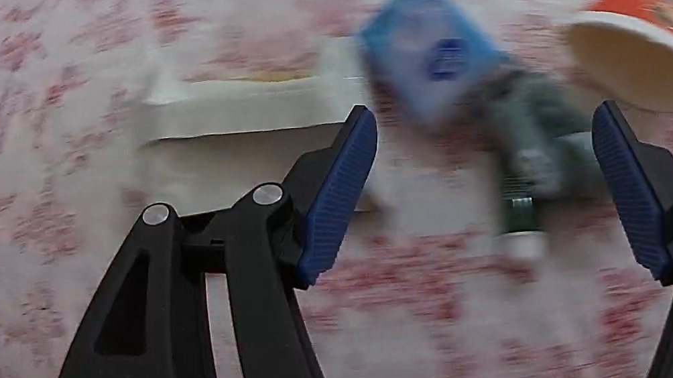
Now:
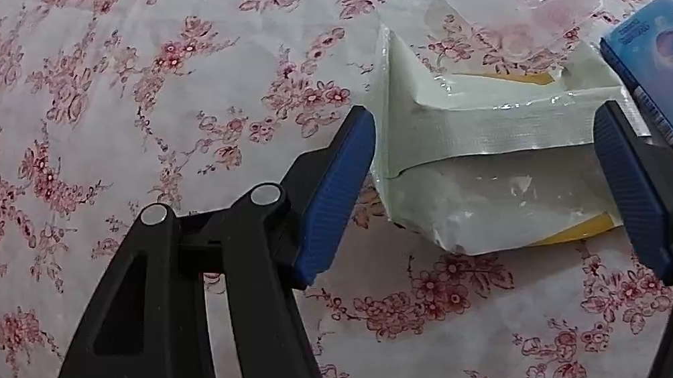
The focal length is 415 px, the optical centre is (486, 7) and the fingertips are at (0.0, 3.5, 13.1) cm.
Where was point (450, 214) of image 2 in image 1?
[166, 185]
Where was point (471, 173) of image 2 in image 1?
[180, 154]
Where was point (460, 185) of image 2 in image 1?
[167, 164]
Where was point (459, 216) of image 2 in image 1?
[174, 187]
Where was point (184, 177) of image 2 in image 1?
[57, 180]
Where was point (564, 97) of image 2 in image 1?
[265, 89]
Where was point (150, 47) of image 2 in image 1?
[42, 91]
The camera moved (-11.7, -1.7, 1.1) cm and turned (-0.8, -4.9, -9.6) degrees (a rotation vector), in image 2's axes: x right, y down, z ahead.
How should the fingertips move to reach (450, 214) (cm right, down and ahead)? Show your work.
Match in image 1: (166, 185)
Lens distortion: too large to triangulate
Estimated depth ≈ 11.9 cm
Right of the camera ≈ -1.1 cm
Down from the camera ≈ 6.5 cm
Offset = (right, down, depth) - fingertips = (-1.1, 6.5, 11.9) - (0.0, 3.5, 13.1) = (-1.1, 3.0, -1.2) cm
Between the fingers? no
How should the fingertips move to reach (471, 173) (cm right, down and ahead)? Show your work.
Match in image 1: (180, 154)
Lens distortion: too large to triangulate
Estimated depth ≈ 12.7 cm
Right of the camera ≈ -0.5 cm
Down from the camera ≈ 5.4 cm
Offset = (right, down, depth) - fingertips = (-0.5, 5.4, 12.7) - (0.0, 3.5, 13.1) = (-0.5, 1.9, -0.4) cm
Between the fingers? maybe
